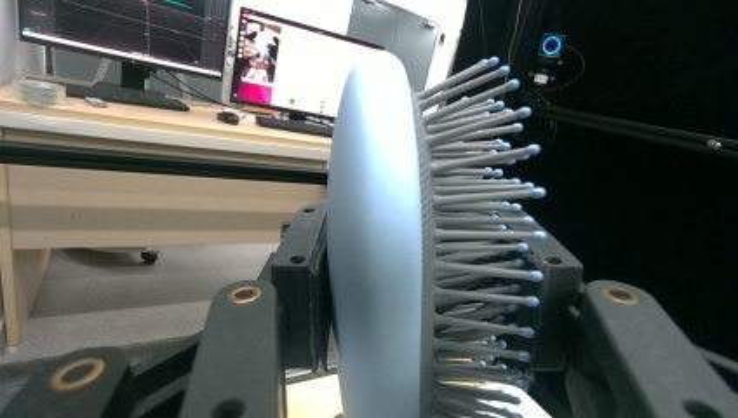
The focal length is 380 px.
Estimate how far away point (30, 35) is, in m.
1.203
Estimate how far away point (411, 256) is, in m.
0.072
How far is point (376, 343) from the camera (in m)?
0.074
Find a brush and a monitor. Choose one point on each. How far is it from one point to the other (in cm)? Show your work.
Brush: pixel (429, 295), depth ≈ 7.5 cm
Monitor: pixel (155, 33), depth ≈ 134.8 cm
Difference in the image plane ≈ 101.5 cm
Depth difference = 134.8 - 7.5 = 127.3 cm
Straight-line distance = √(difference in the image plane² + depth difference²) = √(101.5² + 127.3²) = 162.8 cm
